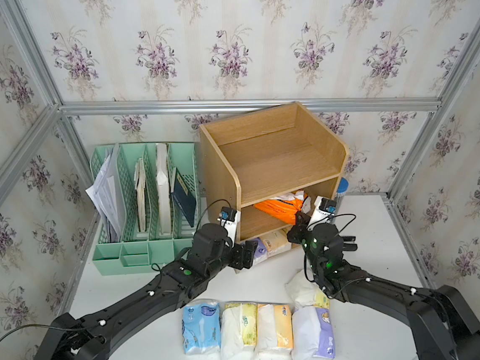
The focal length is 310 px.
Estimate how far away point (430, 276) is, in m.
1.058
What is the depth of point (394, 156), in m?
1.147
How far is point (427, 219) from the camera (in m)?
1.082
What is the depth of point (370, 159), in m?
1.156
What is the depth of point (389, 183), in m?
1.247
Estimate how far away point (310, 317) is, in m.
0.829
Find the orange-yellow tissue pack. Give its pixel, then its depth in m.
(273, 322), 0.841 m
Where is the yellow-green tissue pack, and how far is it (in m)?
(237, 319), 0.847 m
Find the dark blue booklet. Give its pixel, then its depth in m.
(183, 201), 1.041 m
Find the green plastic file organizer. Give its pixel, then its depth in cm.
(140, 193), 97.2 cm
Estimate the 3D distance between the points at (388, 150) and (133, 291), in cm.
101.7
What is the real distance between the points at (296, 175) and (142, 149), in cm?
50.3
